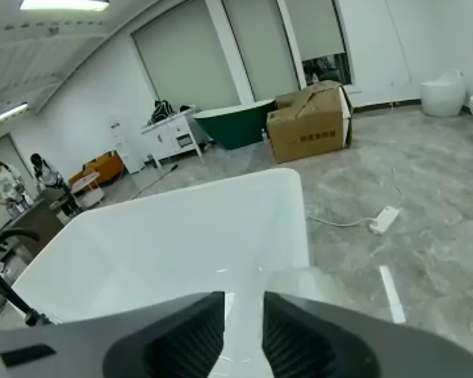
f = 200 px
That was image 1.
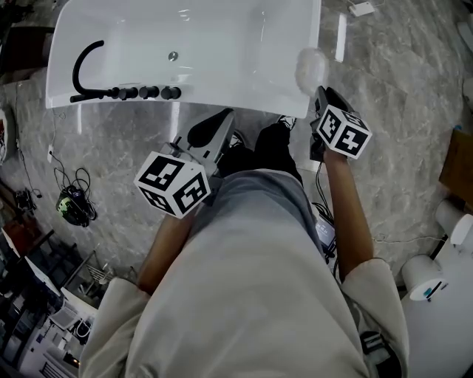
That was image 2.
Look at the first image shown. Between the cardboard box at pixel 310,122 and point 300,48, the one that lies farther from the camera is point 300,48.
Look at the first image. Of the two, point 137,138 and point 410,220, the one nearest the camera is point 410,220.
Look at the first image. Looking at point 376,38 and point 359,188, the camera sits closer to point 359,188.
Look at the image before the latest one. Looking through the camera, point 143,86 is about 3.45 m away.
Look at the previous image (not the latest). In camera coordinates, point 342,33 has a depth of 2.35 m.
